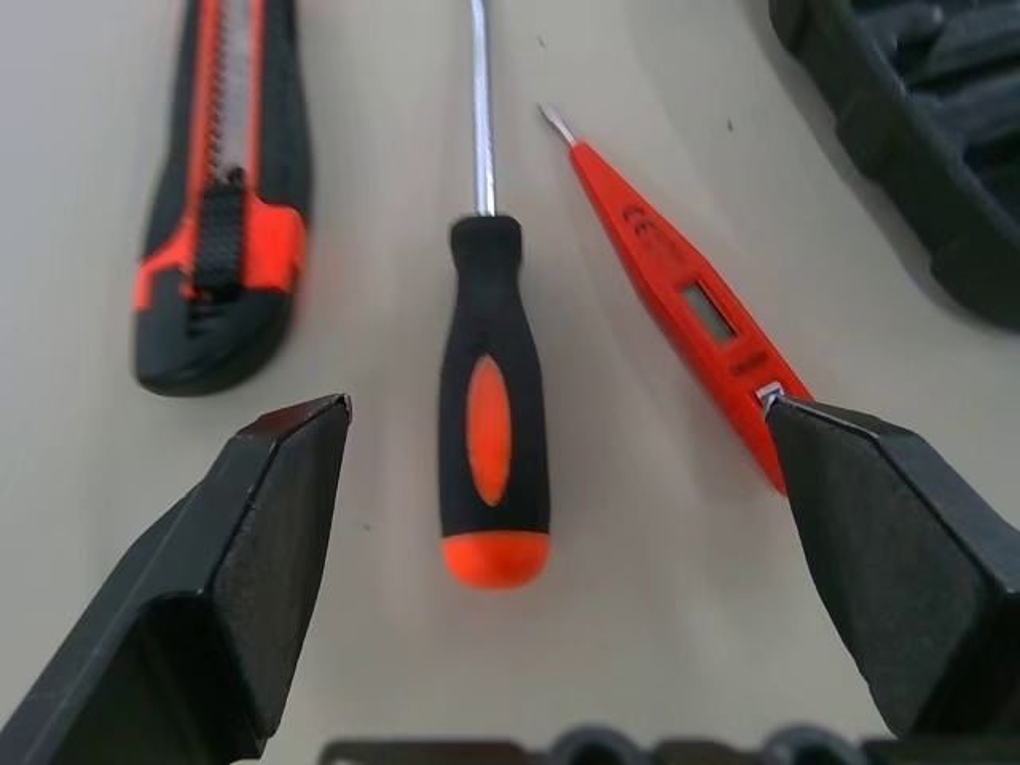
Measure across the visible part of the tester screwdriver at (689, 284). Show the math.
Actual size ≈ 1.8 cm
Endpoints: (650, 313), (712, 268)
Size in pixels = √((712 - 650)² + (313 - 268)²) = 77 px
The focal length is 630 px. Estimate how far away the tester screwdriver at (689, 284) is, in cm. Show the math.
Distance from the camera = focal length · actual size / size in pixels = 630 · 1.8 / 77 = 14.7 cm
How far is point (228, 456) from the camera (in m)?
0.072
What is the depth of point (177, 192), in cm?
15.8
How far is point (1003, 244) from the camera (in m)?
0.132
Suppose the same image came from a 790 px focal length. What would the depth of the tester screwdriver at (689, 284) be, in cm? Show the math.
Distance from the camera = focal length · actual size / size in pixels = 790 · 1.8 / 77 = 18.5 cm
